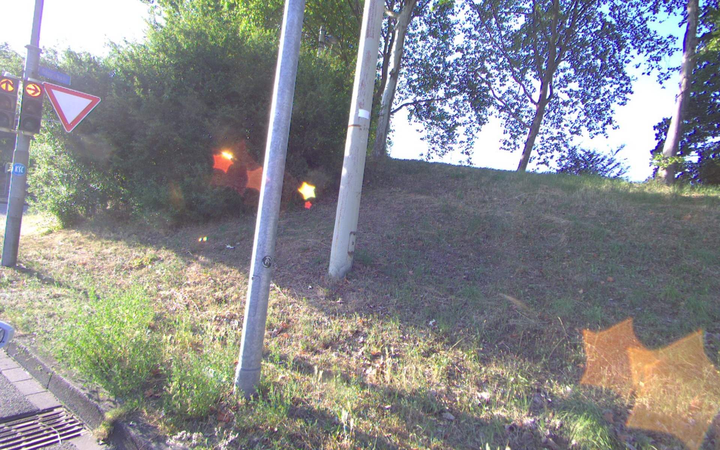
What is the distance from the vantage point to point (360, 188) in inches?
225

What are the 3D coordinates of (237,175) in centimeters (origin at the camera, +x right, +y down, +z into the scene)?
(-310, -144, 924)

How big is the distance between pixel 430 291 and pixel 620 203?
6.29 meters

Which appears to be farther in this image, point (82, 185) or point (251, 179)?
point (82, 185)

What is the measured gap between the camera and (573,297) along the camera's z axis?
5.01 m

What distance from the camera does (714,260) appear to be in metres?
5.99

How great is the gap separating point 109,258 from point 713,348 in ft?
30.3

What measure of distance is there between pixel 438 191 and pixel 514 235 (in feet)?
11.8

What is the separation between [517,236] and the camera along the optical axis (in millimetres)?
7341

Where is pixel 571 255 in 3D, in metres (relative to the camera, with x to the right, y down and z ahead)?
(3.69, 0.34, 6.50)

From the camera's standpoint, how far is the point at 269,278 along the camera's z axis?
5.87 m

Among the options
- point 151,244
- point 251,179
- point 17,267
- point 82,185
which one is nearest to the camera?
point 17,267

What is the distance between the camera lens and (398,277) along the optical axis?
5.67 metres

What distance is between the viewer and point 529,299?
16.5 feet

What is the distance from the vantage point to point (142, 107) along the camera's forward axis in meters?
8.49

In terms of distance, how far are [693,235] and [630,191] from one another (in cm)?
263

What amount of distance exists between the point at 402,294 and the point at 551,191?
6714mm

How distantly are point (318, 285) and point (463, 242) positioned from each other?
10.3 feet

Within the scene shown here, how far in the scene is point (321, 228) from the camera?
790 centimetres

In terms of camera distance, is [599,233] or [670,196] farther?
[670,196]

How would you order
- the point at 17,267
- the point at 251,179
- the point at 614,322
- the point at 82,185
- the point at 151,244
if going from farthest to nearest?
the point at 82,185 → the point at 251,179 → the point at 151,244 → the point at 17,267 → the point at 614,322

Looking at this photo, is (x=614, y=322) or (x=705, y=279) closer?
(x=614, y=322)

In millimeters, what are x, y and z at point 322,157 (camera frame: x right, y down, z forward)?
(-1096, -2099, 10370)
